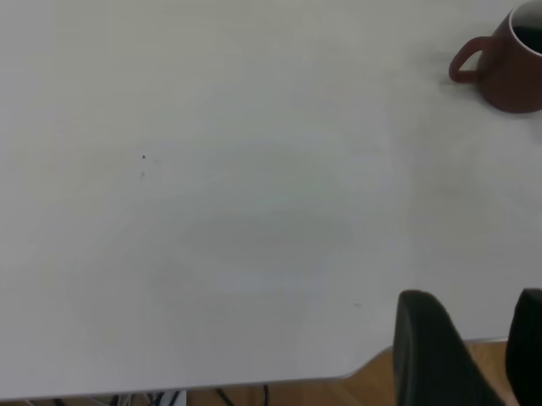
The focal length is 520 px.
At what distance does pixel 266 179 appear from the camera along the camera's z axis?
52.9 centimetres

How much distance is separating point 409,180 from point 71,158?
347 millimetres

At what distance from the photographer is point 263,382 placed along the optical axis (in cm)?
44.4

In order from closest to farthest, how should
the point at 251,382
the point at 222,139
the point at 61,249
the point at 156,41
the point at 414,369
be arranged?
the point at 414,369 → the point at 251,382 → the point at 61,249 → the point at 222,139 → the point at 156,41

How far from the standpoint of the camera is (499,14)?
631mm

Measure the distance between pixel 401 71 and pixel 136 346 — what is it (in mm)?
405

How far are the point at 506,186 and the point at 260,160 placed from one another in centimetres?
25.2

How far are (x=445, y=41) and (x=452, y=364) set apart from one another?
59.1 cm

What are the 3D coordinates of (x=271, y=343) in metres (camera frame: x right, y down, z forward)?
(-0.005, 0.119, 0.458)

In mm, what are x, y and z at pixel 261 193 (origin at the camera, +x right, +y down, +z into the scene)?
(-16, -16, 522)

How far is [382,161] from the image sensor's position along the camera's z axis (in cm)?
54.0

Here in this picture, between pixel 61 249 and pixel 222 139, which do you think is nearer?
pixel 61 249

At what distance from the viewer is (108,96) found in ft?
1.872

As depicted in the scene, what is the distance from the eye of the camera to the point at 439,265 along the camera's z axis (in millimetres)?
492

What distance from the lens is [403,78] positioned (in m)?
0.587

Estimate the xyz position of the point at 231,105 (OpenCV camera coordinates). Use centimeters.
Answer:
(-4.9, -11.4, 56.8)

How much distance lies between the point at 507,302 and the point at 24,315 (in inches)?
17.13

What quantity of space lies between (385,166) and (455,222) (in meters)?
0.089

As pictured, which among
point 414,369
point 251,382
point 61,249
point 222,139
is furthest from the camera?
point 222,139

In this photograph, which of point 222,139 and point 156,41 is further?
point 156,41

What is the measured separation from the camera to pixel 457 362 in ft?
0.297

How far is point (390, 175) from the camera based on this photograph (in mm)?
533

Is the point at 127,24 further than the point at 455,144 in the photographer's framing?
Yes
